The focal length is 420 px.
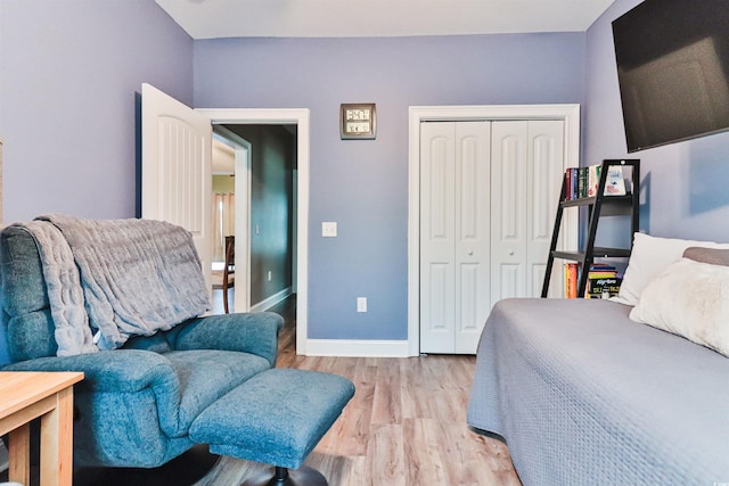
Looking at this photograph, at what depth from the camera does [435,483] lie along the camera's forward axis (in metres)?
1.59

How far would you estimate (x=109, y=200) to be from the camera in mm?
2348

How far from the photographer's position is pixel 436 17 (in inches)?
114

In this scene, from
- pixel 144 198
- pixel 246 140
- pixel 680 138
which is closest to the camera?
pixel 680 138

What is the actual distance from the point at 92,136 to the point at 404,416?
7.14 ft

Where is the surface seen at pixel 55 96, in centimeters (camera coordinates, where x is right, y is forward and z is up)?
(-142, 193, 67)

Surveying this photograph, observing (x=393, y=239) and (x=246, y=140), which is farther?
(x=246, y=140)

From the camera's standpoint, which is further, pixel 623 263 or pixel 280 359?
pixel 280 359

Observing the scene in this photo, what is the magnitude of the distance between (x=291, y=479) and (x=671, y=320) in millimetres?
1429

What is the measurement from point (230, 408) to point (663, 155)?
2.43 m

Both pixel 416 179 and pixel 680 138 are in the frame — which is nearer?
pixel 680 138

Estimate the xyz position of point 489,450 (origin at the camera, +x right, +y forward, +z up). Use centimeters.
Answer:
(54, 183, -90)

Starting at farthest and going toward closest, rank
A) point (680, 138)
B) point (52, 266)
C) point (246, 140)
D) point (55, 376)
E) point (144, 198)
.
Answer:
point (246, 140) → point (144, 198) → point (680, 138) → point (52, 266) → point (55, 376)

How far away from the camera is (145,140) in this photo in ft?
7.93

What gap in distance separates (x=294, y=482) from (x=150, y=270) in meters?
1.06

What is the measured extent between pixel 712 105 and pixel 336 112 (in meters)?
2.28

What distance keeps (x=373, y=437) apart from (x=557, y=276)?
2.06 meters

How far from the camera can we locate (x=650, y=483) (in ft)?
2.48

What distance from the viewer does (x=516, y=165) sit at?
323 cm

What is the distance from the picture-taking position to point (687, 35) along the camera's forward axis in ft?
5.41

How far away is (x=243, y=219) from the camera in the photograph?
450cm

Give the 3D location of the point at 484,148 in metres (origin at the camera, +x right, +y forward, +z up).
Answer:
(0.92, 3.23, 0.73)

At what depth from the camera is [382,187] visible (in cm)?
322
